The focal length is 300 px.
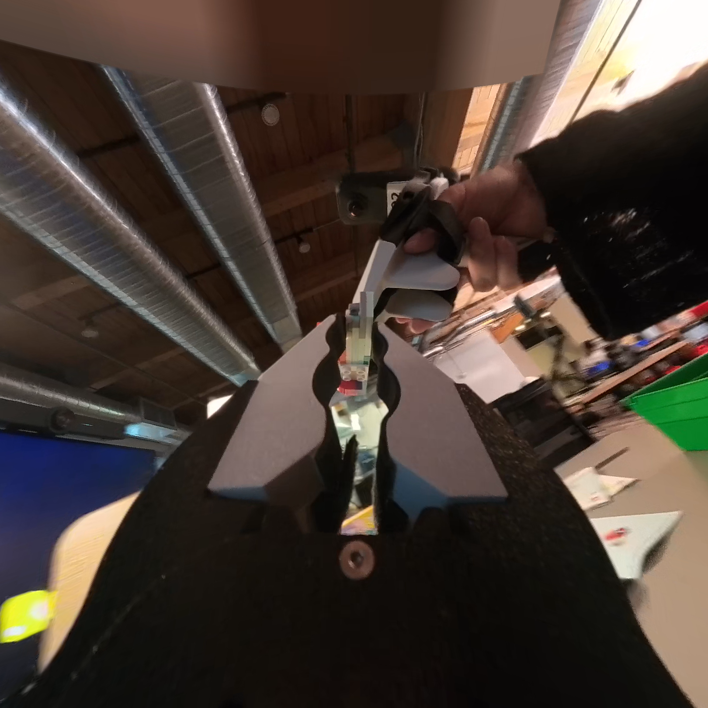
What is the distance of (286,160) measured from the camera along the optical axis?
250.8 cm

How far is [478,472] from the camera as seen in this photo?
0.068 metres

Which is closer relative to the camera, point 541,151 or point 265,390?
point 265,390

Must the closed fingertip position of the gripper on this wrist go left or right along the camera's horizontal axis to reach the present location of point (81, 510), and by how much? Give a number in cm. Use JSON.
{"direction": "left", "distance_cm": 138.4}

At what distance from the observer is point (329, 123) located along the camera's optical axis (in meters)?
2.422

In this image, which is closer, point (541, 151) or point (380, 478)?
point (380, 478)

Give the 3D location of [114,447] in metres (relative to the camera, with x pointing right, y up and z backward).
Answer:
(-1.523, -0.597, -1.888)

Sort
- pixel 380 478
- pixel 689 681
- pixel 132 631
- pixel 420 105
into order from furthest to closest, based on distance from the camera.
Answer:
pixel 420 105
pixel 689 681
pixel 380 478
pixel 132 631

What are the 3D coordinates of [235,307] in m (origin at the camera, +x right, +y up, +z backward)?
(-1.439, 0.564, -3.594)

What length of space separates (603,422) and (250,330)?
5.504 meters

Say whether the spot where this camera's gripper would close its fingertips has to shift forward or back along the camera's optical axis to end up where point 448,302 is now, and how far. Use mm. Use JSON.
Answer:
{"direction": "forward", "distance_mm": 69}

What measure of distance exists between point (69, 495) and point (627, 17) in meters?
4.988

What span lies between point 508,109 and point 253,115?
1.851 meters

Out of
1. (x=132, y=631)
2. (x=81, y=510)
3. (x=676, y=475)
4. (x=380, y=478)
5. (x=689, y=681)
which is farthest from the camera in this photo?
(x=81, y=510)

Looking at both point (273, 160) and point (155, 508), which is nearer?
point (155, 508)

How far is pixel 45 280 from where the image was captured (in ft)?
7.352

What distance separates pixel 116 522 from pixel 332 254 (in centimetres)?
353.3

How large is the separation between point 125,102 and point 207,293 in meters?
2.081

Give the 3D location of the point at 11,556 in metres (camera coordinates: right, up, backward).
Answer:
(-1.337, -0.789, -1.159)

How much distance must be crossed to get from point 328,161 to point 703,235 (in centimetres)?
298.1

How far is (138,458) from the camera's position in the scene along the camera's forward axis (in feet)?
6.734

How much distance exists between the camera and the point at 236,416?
82 mm

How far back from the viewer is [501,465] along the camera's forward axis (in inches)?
2.75

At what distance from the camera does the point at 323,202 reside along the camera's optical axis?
3.017 m

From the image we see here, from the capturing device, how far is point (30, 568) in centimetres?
120.0

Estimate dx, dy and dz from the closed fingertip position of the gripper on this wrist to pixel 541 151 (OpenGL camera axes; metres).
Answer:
(0.138, 0.134, -0.066)

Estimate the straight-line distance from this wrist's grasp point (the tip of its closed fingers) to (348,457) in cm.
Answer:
6.5
